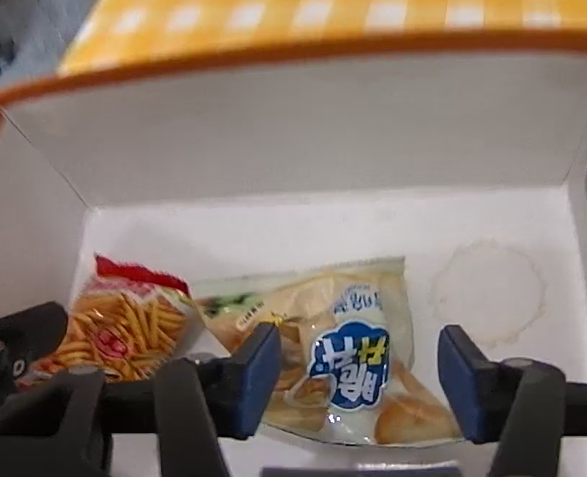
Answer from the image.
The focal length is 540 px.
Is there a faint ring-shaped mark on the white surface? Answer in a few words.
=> Yes, there is.
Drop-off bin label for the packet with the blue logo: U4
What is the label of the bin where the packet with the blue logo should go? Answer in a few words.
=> U4
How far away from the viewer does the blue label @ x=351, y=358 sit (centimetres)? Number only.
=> 19.5
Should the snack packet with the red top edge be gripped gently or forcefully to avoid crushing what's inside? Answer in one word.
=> Gently
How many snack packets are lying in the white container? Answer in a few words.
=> Two packets
